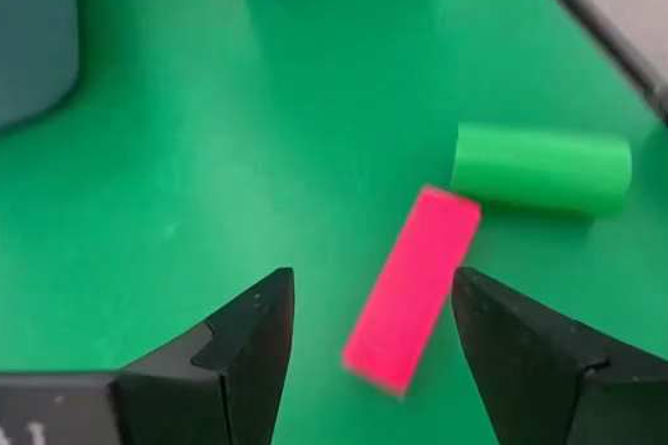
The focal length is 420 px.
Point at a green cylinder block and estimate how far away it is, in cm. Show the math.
Position in the image: (541, 169)
Edges: (455, 155), (631, 179)
Apparent size = √((631 - 455)² + (179 - 155)²) = 178 px
Real size ≈ 6.0 cm
Distance from the camera = focal length · real size / apparent size = 420 · 6.0 / 178 = 14.2 cm
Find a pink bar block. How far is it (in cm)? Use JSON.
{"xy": [412, 292], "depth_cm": 14.8}
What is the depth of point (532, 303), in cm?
8.2
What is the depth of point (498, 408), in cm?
8.6
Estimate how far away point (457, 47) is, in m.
0.209
